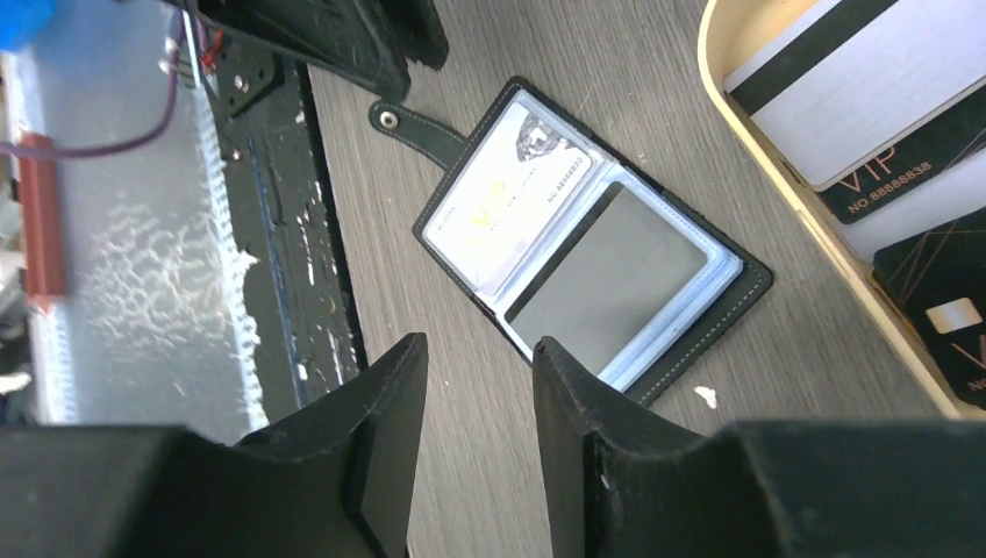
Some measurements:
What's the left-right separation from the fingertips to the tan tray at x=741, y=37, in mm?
98 mm right

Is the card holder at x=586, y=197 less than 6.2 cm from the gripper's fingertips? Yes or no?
No

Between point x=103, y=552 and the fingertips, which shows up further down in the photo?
Point x=103, y=552

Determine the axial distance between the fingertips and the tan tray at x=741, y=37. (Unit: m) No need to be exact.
0.11 m

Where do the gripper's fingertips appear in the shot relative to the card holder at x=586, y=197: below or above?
Below

